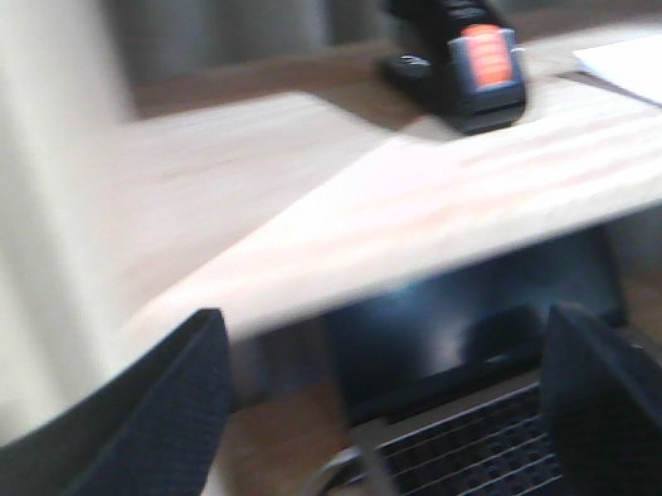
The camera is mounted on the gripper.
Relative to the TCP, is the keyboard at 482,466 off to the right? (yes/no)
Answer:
Yes.
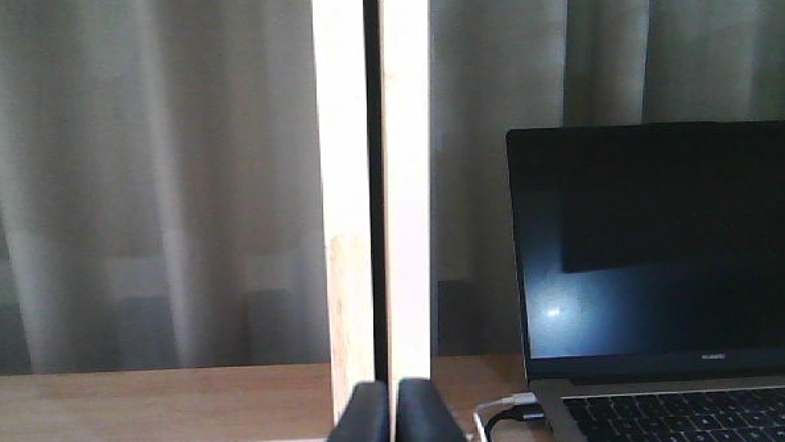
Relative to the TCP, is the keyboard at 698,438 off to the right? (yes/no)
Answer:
Yes.
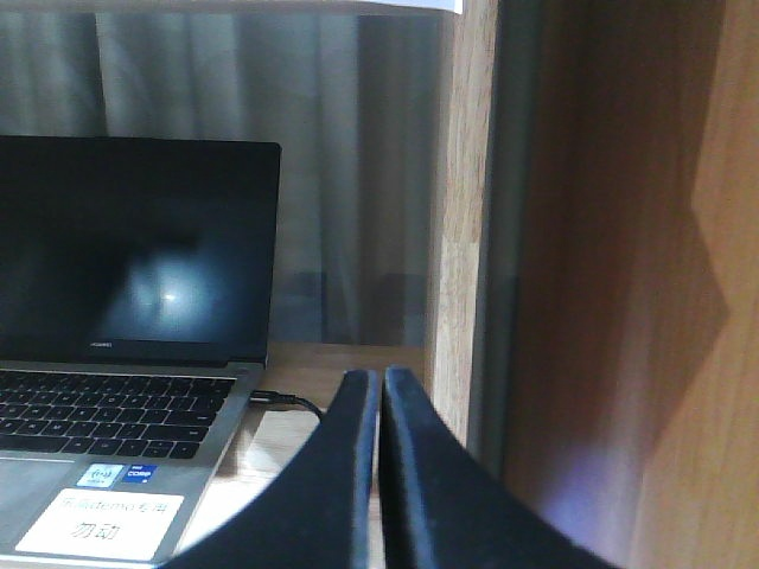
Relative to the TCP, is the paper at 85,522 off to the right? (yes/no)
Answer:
No.
